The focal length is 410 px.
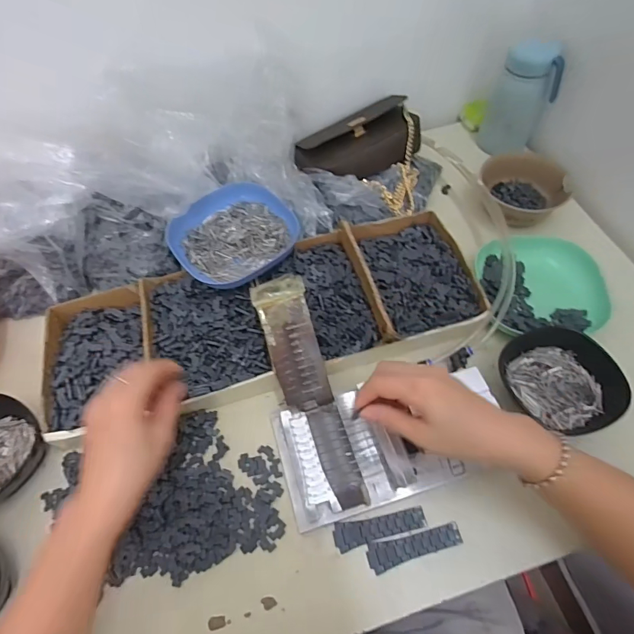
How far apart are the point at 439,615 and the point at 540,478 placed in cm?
28.5

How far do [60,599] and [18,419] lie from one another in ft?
0.76

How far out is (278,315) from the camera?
16.59 inches

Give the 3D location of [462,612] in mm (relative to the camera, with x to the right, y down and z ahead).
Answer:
(167, 339, 471)

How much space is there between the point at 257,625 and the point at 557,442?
0.29 meters

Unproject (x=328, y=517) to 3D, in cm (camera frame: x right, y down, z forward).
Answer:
(1.1, 18.5, 37.9)

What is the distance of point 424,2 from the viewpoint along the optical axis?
2.271ft

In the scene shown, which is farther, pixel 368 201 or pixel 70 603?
pixel 368 201

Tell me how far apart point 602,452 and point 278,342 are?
1.487 feet

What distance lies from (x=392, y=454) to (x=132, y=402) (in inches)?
9.19

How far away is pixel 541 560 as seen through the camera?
346 mm

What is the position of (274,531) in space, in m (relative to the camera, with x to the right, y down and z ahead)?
(-0.040, 0.201, 0.384)

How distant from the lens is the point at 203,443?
16.81 inches

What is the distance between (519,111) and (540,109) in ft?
0.08

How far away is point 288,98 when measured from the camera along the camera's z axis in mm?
852

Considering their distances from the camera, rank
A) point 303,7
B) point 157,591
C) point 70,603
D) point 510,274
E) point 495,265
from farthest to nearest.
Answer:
point 303,7, point 495,265, point 510,274, point 157,591, point 70,603

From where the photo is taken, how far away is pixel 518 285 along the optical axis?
0.50 m

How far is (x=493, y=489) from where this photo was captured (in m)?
0.38

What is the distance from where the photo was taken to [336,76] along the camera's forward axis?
0.81m

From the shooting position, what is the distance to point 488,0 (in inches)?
24.53

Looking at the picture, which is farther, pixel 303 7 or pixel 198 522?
pixel 303 7

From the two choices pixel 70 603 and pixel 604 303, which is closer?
pixel 70 603

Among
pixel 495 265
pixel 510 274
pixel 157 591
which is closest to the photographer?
pixel 157 591
